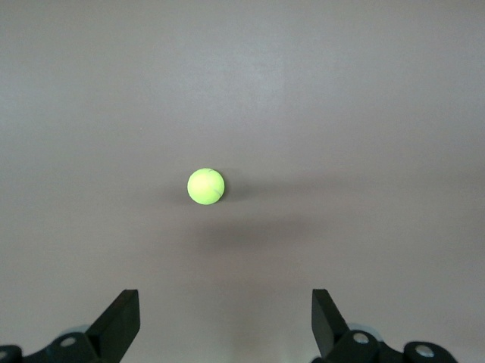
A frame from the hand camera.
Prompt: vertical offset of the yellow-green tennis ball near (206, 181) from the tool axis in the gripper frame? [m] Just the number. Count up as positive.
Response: +0.037

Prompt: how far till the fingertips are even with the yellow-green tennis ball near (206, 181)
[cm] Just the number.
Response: 34.5

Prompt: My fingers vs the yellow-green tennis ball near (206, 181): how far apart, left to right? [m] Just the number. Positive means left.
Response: +0.056

